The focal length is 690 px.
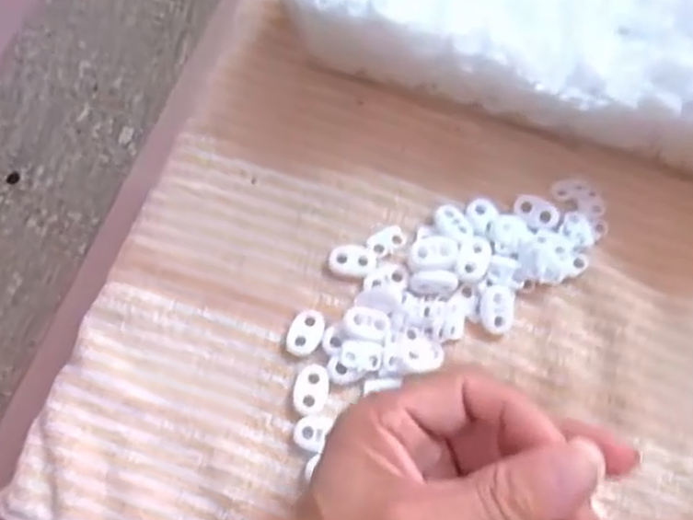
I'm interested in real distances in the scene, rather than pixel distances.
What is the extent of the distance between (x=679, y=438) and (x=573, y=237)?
0.331 feet

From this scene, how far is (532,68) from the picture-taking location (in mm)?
308

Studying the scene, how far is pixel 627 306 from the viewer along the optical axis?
0.323 m

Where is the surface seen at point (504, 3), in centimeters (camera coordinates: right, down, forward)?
(7.5, -12.1, 32.6)

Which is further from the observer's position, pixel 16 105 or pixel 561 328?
pixel 16 105

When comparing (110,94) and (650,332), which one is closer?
(650,332)

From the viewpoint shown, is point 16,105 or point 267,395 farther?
point 16,105

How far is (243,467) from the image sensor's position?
304mm

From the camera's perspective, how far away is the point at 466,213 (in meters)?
0.336

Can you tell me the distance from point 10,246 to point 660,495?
32.43 inches

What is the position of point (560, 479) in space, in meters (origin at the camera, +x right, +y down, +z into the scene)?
(0.063, 0.065, 0.203)

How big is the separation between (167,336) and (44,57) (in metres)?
0.823

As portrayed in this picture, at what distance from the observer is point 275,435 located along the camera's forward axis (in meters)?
0.308

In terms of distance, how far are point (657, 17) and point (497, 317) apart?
158mm

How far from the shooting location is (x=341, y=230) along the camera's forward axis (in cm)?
34.3

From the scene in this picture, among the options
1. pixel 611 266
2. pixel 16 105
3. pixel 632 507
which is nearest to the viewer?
pixel 632 507

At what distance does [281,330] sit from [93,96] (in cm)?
75.9

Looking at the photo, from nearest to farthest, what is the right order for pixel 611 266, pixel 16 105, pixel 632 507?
pixel 632 507 → pixel 611 266 → pixel 16 105

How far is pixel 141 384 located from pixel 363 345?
0.104m

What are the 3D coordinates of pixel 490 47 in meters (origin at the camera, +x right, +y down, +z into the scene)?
(0.064, -0.095, 0.307)

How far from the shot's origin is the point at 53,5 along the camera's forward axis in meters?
1.014

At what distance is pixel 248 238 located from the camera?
34.5 cm

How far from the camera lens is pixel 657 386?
313 millimetres
